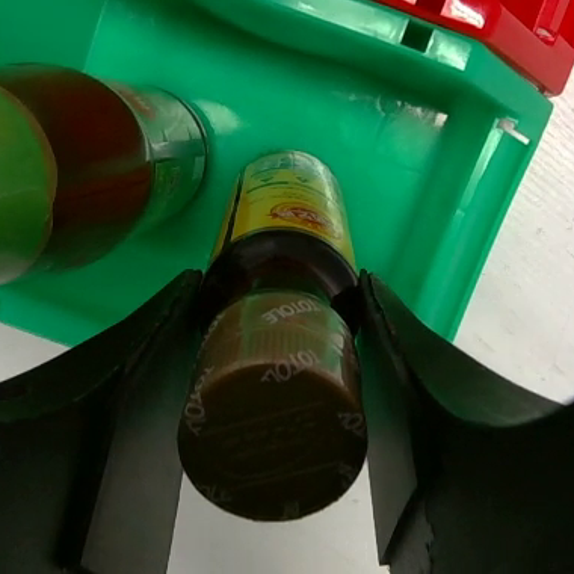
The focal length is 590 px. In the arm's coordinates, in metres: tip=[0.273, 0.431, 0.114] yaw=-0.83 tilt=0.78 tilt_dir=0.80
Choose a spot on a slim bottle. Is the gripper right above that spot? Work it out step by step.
Slim bottle: pixel (271, 429)
Going straight down, the gripper lands at: (282, 286)
Error right in the image ≈ 0.005 m
Error up in the image ≈ -0.008 m
Image right, in the arm's axes = (cos(yaw), sin(yaw)) = (cos(-0.83), sin(-0.83)) = (0.675, -0.738)
Image up, in the arm's axes = (-sin(yaw), cos(yaw)) = (0.738, 0.675)
Move = error right · image right + error up · image up = 0.005 · (0.675, -0.738) + (-0.008) · (0.738, 0.675) = (-0.003, -0.009) m
Target = tip + move = (0.273, 0.431) + (-0.003, -0.009) = (0.270, 0.422) m
Length of the move = √((-0.003)² + (-0.009)²) = 0.009 m
Lined up (within 0.02 m)? 0.009 < 0.02, so yes
